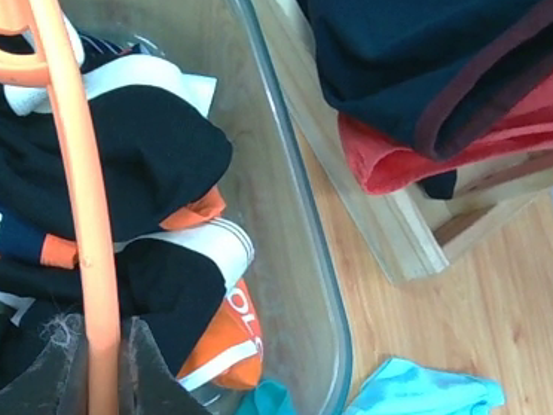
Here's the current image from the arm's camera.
**Question:** depth of the point at 85,388
Tell me briefly.
**Answer:** The depth at the point at 85,388 is 10.0 cm.

**Question:** Any idea how far the point at 85,388 is from the point at 519,231? Use a full sentence.
**Answer:** The estimated distance from the point at 519,231 to the point at 85,388 is 61.8 cm.

**Question:** What's the distance to the point at 86,344 from the camera position? Use a full sentence.
**Answer:** The estimated depth of the point at 86,344 from the camera is 11.7 cm.

**Question:** distance camera the point at 430,179
Use a full sentence.
**Answer:** Seen from the camera, the point at 430,179 lies at a depth of 58.1 cm.

**Question:** Give the depth of the point at 519,231 relative to the camera. Use a full sentence.
**Answer:** From where the picture was taken, the point at 519,231 is about 66.4 cm away.

